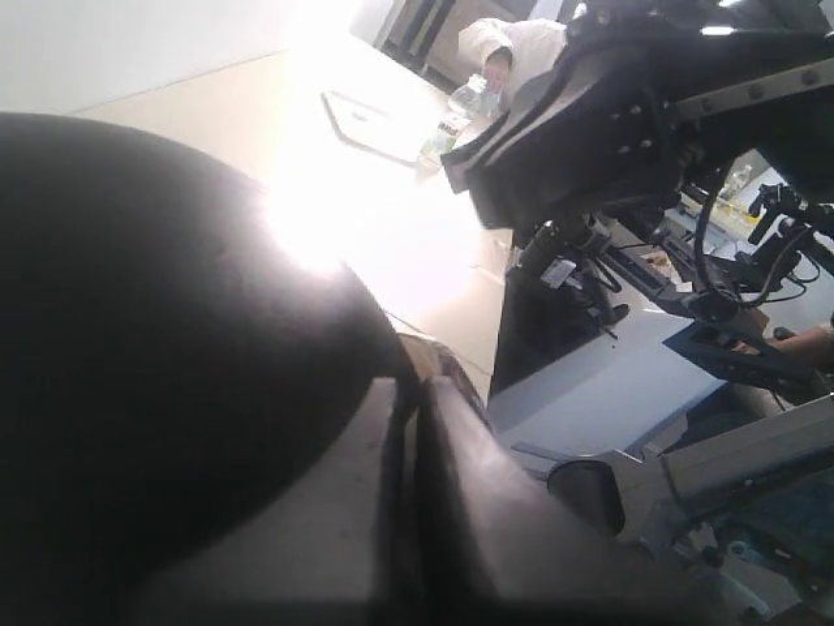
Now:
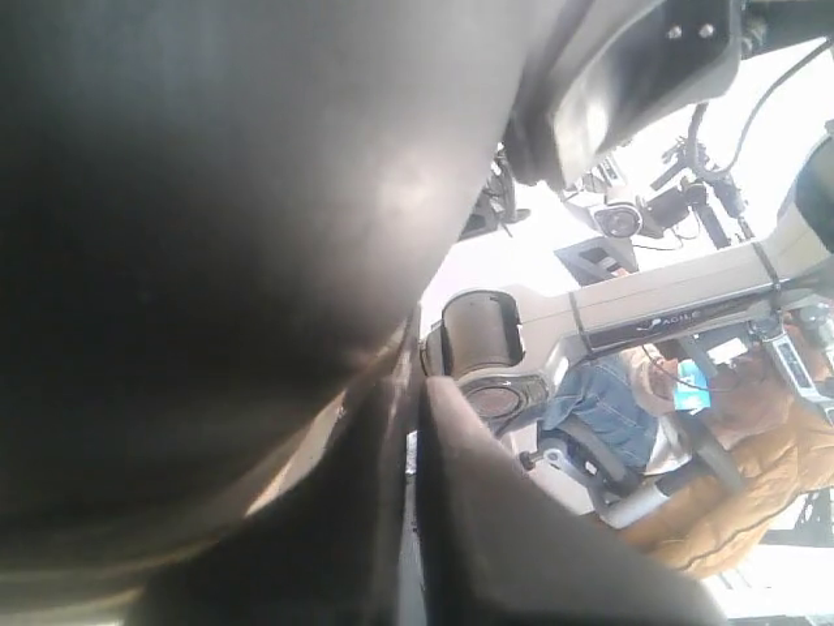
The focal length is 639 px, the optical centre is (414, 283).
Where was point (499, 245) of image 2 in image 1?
[605, 350]
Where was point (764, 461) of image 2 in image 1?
out of view
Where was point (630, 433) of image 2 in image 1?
[809, 509]
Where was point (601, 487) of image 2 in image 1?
[800, 572]
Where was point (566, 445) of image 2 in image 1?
[747, 535]
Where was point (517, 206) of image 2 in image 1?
[613, 305]
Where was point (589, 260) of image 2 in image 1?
[703, 342]
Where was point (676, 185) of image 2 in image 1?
[776, 233]
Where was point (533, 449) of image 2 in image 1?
[714, 544]
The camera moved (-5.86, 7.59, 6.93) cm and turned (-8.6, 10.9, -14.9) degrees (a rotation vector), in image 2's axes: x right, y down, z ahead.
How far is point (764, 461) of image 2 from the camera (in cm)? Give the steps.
Match in image 1: out of view, so can't triangulate
Estimated depth ≈ 146.2 cm
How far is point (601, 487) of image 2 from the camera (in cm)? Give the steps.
Match in image 1: (800, 572)
Lens distortion: small
With the camera's turn undone = (800, 572) rotated by (8.6, -10.9, 14.9) degrees = (572, 508)
Parallax in x = 572 - 601 = -29 px
Pixels from centre = 572 - 414 = 158 px
Depth = (focal length · move right - pixels from centre · move ahead) / parallax = (639 · (-5.86) - 158 · 6.93) / (-29) = (-3744.54 - 1094.94) / (-29) = -4839.48 / (-29) = 166.9 cm
